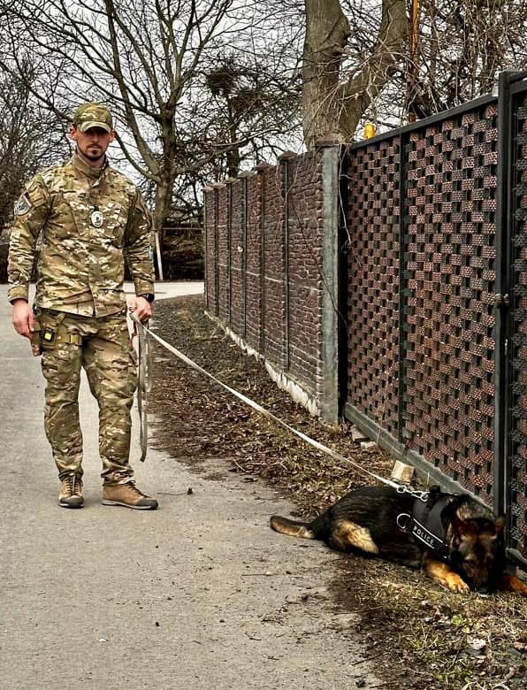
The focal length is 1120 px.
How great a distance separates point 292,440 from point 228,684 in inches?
184

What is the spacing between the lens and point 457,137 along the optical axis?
607 cm

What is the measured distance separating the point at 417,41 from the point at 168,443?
485 centimetres

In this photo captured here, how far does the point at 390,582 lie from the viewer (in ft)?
16.5

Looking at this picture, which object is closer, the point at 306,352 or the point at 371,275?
the point at 371,275

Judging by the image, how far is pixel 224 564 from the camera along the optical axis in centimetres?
539

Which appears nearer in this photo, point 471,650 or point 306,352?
point 471,650

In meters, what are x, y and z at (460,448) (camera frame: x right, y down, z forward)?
(1.06, 0.56, 6.03)

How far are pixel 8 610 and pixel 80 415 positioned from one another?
5500 millimetres

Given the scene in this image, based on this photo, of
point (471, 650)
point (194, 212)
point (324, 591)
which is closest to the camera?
point (471, 650)

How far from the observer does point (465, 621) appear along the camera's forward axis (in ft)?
14.5

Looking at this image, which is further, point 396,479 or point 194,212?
point 194,212

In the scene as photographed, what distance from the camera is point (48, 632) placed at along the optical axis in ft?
14.5

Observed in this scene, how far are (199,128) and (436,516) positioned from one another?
1158 inches

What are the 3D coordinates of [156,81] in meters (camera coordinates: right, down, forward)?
(-3.06, -7.57, 32.28)

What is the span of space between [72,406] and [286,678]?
3.03 meters

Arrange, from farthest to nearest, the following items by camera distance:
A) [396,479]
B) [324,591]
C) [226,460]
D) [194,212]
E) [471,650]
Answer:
[194,212], [226,460], [396,479], [324,591], [471,650]

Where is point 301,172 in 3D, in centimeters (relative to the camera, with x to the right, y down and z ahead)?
(34, -153, 991)

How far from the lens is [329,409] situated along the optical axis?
9.13m

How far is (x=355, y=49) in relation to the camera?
13.8 meters

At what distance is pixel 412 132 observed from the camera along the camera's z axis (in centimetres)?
706

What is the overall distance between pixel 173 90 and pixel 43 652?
2908 cm

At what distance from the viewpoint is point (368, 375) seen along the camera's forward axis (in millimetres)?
8363
